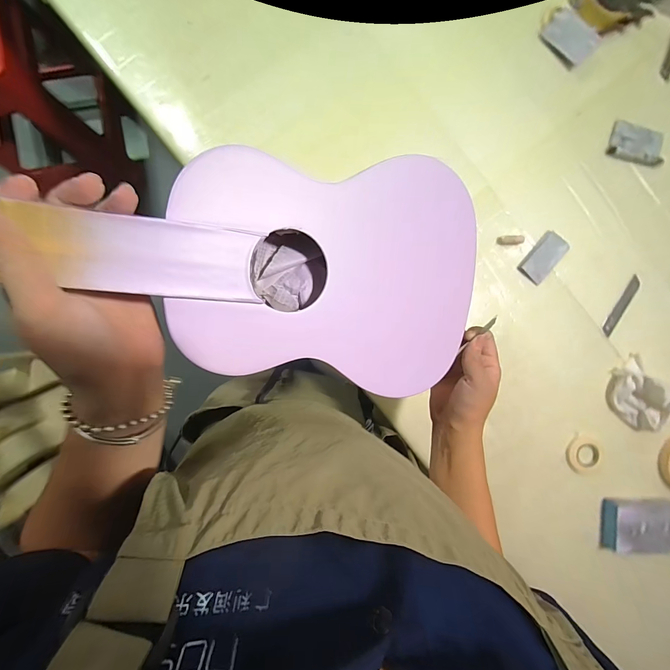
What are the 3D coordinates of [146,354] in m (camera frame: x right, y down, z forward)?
(-0.119, 0.012, 0.206)

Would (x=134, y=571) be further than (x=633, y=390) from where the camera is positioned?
No

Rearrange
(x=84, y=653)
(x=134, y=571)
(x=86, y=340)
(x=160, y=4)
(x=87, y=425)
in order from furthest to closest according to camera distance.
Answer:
(x=160, y=4)
(x=87, y=425)
(x=86, y=340)
(x=134, y=571)
(x=84, y=653)

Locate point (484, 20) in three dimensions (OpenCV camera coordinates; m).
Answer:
(0.216, -0.454, 0.480)

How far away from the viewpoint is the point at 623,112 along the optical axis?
1.643 ft

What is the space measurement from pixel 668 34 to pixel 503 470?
700 mm

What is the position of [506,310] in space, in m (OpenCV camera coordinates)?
(0.259, -0.037, 0.502)

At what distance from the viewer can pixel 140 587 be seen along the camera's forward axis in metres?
0.139

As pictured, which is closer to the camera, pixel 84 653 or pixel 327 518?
pixel 84 653

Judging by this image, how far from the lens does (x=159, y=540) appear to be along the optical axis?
158 millimetres

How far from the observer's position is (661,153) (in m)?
0.506

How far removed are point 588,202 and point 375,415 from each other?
0.464 meters

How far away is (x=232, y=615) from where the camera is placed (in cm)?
13.9

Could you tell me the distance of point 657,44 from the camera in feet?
1.650

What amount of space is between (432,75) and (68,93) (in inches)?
49.61

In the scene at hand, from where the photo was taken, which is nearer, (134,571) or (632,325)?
(134,571)

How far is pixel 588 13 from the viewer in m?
0.481

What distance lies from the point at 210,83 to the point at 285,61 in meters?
0.113

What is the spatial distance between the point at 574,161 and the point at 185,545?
0.664 metres

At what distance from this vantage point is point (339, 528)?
0.169 metres

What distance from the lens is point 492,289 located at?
505 mm

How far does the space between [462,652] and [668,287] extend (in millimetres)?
600

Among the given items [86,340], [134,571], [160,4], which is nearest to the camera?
[134,571]
